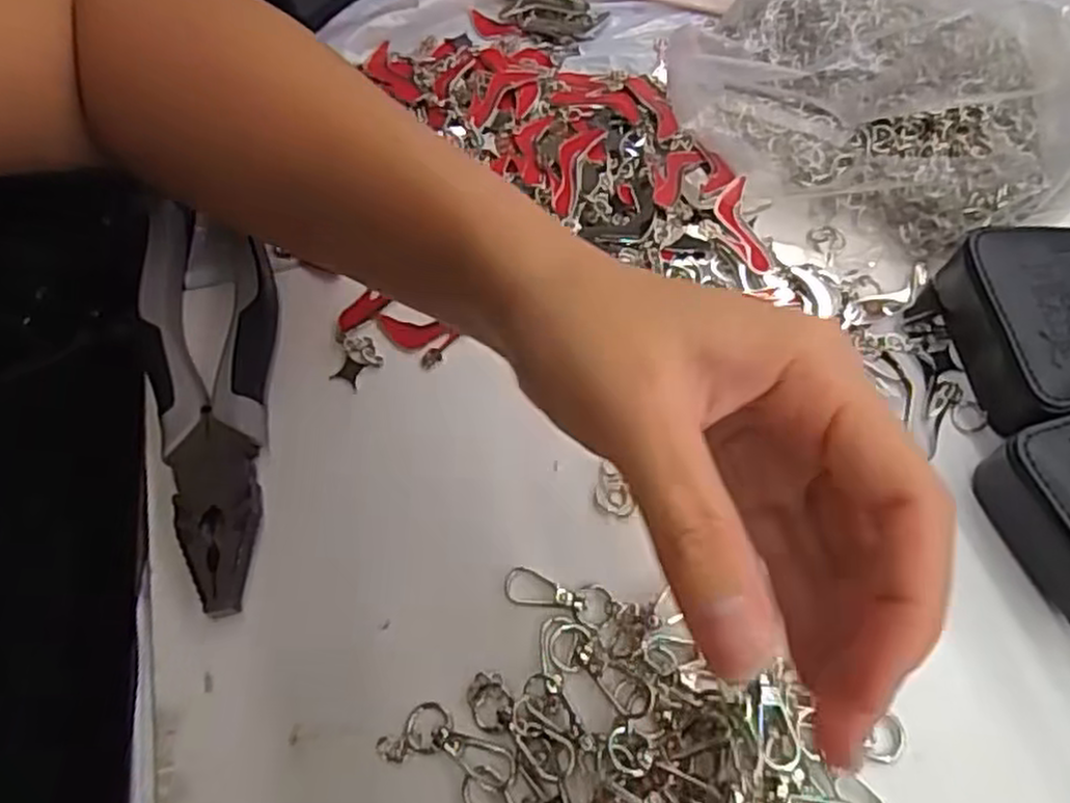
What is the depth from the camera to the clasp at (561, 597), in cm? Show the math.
Opposite edges: (505, 578), (615, 606)
Actual size across the view ≈ 4.1 cm
Apparent size = √((615 - 505)² + (606 - 578)²) = 114 px
Focal length ≈ 780 px
Depth = focal length · actual size / apparent size = 780 · 4.1 / 114 = 28.1 cm
